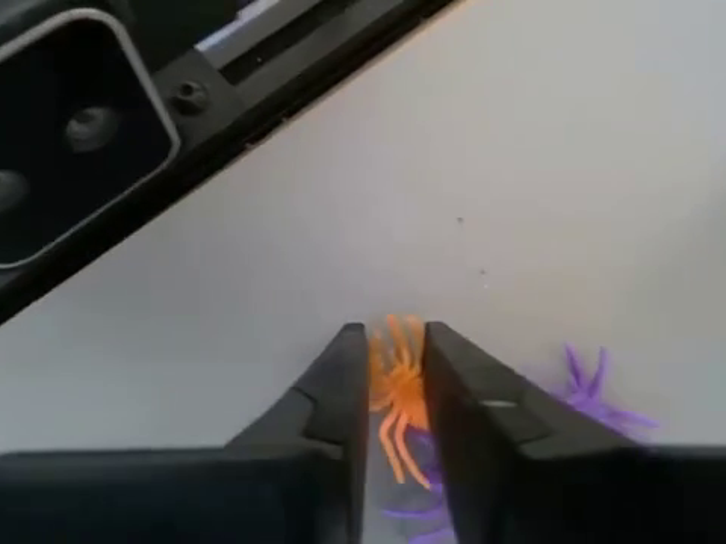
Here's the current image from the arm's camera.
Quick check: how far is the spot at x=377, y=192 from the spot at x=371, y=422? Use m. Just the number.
0.047
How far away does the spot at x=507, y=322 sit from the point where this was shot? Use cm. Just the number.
10.2
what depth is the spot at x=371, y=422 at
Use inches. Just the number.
3.9
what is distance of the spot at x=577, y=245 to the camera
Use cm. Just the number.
10.7
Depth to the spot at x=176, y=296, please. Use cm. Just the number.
9.5
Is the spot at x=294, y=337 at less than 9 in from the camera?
yes
